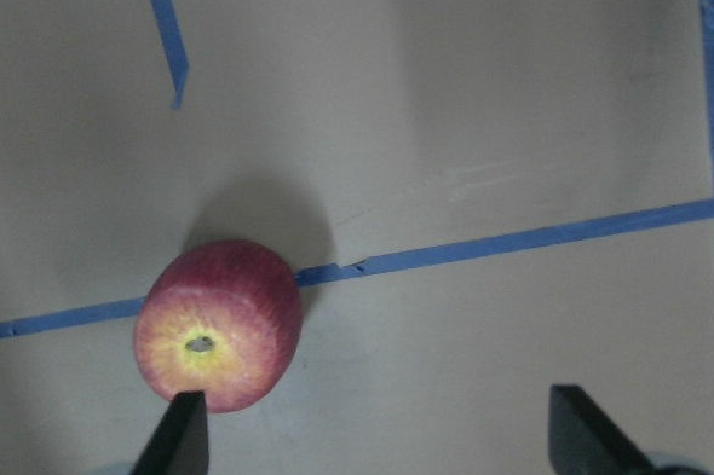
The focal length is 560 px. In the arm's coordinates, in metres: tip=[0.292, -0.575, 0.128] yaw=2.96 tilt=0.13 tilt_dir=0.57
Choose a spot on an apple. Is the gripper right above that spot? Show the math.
Apple: pixel (218, 320)
Where the gripper would land: (380, 257)
Gap right in the picture ≈ -0.068 m
Gap up in the picture ≈ -0.010 m
Picture right, in the arm's axes = (cos(yaw), sin(yaw)) = (cos(2.96), sin(2.96)) = (-0.984, 0.181)
Picture up, in the arm's axes = (-sin(yaw), cos(yaw)) = (-0.181, -0.984)
Move = gap right * picture right + gap up * picture up = -0.068 * (-0.984, 0.181) + (-0.010) * (-0.181, -0.984) = (0.069, -0.002) m
Goal = tip + move = (0.292, -0.575) + (0.069, -0.002) = (0.361, -0.577) m
Distance to move = sqrt(0.069^2 + (-0.002)^2) = 0.069 m
Lined up (within 0.02 m)? 0.069 >= 0.02, so no
